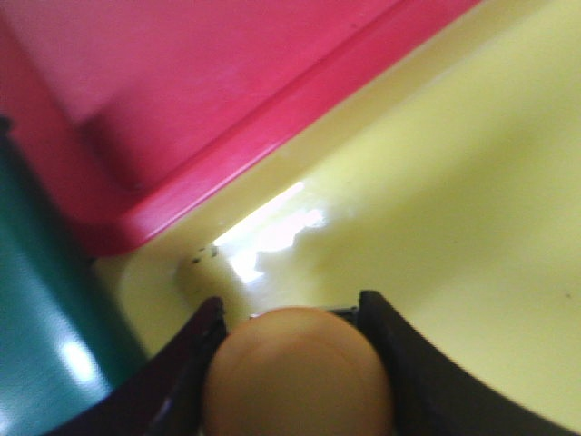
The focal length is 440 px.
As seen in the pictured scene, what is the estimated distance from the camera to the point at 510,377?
0.571 feet

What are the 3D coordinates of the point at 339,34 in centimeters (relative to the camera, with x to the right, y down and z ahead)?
(1.9, -7.1, 18.2)

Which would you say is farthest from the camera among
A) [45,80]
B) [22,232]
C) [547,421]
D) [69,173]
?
[45,80]

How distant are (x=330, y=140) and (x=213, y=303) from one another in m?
0.089

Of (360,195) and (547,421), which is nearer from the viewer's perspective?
(547,421)

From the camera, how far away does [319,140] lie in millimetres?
171

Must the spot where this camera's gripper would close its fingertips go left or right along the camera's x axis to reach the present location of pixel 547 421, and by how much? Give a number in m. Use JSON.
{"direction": "right", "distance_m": 0.035}

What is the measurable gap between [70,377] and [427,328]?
127 millimetres

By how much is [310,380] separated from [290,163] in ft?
0.337

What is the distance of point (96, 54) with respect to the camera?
192 mm

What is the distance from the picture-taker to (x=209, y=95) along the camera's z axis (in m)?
0.187

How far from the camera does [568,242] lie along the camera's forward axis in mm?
172

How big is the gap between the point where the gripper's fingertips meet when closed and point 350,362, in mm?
32

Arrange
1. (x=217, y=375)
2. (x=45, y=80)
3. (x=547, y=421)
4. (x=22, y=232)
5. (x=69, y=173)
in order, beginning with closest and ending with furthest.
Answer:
1. (x=547, y=421)
2. (x=217, y=375)
3. (x=22, y=232)
4. (x=69, y=173)
5. (x=45, y=80)

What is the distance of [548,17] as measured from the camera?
170mm

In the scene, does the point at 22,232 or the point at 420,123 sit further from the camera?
the point at 420,123

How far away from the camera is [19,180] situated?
14.1cm

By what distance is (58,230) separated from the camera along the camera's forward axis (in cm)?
14.2

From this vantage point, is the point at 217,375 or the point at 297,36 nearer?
the point at 217,375

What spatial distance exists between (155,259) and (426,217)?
10.7 cm

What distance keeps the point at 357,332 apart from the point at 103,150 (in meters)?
0.146

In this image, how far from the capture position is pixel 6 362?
0.422ft

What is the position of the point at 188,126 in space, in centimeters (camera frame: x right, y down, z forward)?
(-4.4, -3.5, 18.9)

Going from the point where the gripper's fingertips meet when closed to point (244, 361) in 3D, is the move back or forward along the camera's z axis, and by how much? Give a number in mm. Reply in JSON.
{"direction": "back", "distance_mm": 30}

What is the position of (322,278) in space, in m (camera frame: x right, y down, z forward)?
(0.012, 0.029, 0.182)

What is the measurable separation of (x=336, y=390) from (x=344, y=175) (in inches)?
4.26

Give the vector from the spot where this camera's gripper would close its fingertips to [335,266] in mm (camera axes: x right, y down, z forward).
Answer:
(17, -8, 64)
